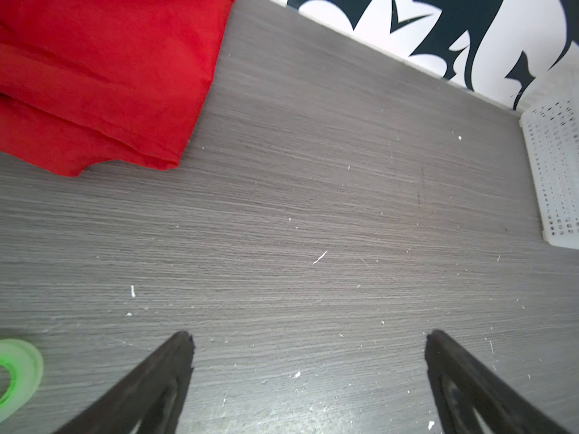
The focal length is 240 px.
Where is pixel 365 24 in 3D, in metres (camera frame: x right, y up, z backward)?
(0.130, 0.307, -0.396)

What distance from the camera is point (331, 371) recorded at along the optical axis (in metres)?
0.273

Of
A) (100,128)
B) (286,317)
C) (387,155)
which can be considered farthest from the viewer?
(387,155)

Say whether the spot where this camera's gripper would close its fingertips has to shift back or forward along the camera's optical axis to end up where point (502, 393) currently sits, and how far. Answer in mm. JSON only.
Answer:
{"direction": "back", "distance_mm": 34}

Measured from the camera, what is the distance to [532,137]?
0.481 metres

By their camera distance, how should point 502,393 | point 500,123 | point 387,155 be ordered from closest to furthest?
point 502,393 < point 387,155 < point 500,123

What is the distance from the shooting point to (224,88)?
0.966 feet

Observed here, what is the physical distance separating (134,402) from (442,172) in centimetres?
46.0

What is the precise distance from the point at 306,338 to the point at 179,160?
218mm

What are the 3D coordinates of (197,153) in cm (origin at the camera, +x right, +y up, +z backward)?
(-9.9, 6.5, -27.0)

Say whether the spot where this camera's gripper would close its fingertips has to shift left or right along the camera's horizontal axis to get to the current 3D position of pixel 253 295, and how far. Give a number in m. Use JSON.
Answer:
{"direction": "left", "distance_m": 0.042}

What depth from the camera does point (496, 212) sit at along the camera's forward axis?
0.423 metres

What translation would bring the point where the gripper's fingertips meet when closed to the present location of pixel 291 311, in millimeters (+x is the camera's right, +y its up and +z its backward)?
(-2, -49, -175)

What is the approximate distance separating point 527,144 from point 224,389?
27.50 inches

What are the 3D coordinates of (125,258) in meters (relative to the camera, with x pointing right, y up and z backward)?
(-0.147, -0.034, -0.232)

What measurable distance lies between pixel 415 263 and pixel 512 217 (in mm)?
271

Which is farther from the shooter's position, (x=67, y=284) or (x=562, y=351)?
(x=562, y=351)

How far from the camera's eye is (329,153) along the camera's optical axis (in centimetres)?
32.8

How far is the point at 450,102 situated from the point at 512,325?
0.384 metres

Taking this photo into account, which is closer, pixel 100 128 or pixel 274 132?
pixel 100 128

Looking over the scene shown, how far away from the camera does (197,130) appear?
27.4 centimetres

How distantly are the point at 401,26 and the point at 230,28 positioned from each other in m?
0.291

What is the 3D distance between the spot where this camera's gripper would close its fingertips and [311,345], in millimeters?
195

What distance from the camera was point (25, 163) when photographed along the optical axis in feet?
0.727

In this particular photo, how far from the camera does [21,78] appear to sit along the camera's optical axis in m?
0.195

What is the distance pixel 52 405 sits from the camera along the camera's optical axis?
0.200m

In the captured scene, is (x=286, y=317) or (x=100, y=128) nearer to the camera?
(x=100, y=128)
